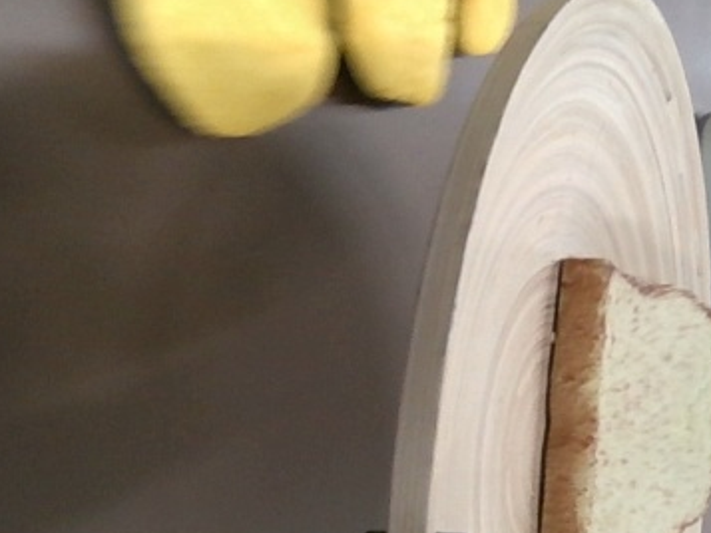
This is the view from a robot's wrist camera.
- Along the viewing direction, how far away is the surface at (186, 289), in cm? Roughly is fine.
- 28 cm
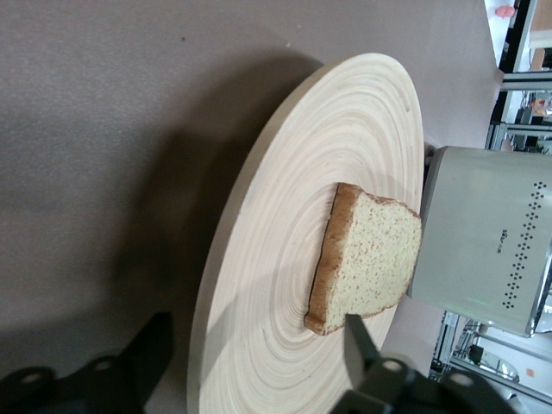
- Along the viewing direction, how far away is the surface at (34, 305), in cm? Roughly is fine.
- 12 cm
